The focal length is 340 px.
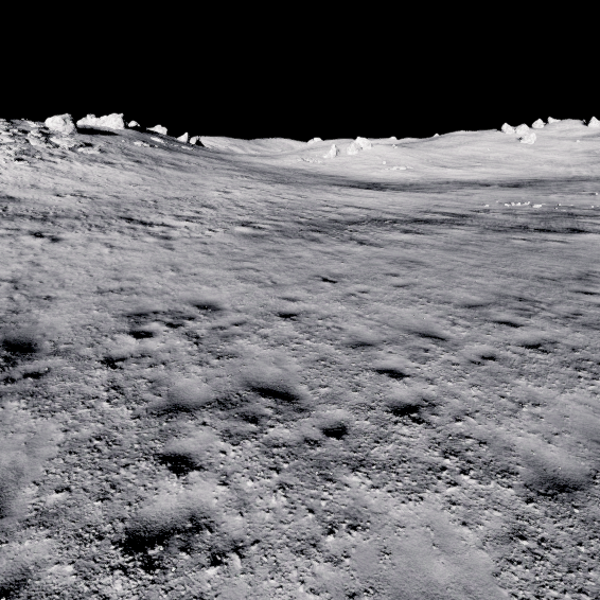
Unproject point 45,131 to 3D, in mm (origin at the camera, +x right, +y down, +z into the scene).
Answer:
(-29460, -19449, 39794)

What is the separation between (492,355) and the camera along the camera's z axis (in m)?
7.34

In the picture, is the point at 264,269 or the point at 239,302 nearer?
the point at 239,302

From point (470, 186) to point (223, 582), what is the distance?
4828cm

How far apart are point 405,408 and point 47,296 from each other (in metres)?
10.3

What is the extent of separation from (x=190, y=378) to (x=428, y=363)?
15.9ft

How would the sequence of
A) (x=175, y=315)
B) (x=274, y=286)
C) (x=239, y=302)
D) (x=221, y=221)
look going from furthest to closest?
(x=221, y=221) → (x=274, y=286) → (x=239, y=302) → (x=175, y=315)

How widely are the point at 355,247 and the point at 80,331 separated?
10.7 m

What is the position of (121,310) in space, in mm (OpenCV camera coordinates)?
(-4811, 274, 9248)

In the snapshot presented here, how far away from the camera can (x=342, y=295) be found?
33.7 ft

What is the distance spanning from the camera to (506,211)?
24.2 meters

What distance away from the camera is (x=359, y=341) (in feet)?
25.7

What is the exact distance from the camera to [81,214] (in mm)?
19497

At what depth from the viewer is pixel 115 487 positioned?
450cm

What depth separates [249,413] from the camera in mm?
5726

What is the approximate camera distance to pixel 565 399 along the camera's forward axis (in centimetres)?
607

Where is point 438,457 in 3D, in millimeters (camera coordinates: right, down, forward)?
(2032, 2305, 4930)

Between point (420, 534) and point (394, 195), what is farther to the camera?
point (394, 195)

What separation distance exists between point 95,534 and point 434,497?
4.11 m

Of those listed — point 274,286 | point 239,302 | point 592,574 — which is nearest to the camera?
point 592,574

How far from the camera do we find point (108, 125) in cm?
5860

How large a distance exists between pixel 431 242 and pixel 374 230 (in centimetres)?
318

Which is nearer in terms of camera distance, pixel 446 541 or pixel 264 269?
pixel 446 541
